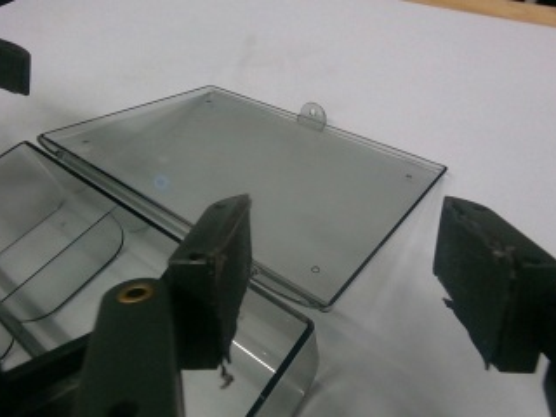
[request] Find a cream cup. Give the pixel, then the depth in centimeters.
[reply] not in view
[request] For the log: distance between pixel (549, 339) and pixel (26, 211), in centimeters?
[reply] 24.2
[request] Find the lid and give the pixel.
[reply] (261, 174)
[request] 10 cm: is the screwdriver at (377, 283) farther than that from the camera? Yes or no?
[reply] screwdriver not visible
